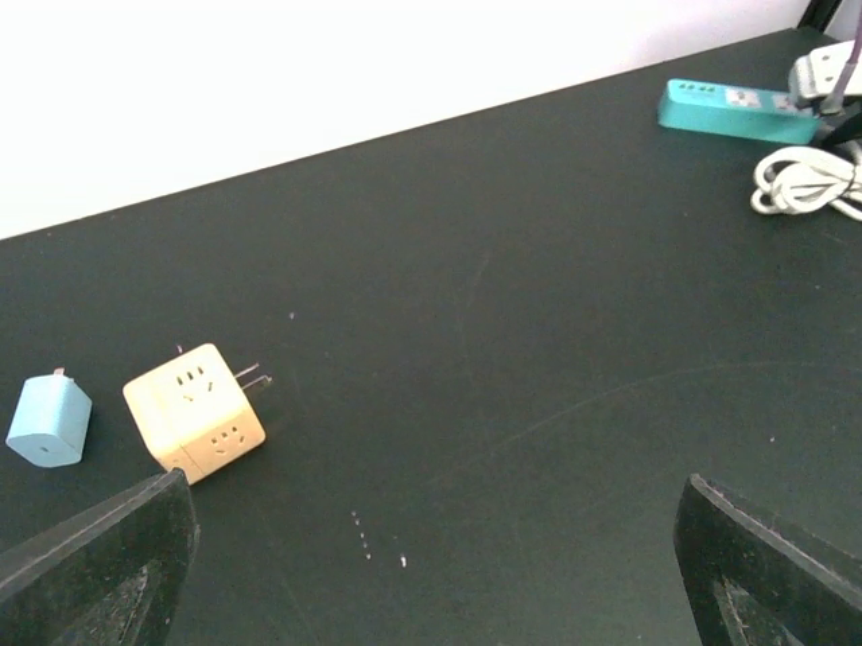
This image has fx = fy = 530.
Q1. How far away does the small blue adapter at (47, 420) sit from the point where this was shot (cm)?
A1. 31.0

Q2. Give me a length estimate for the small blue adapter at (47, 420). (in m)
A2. 0.058

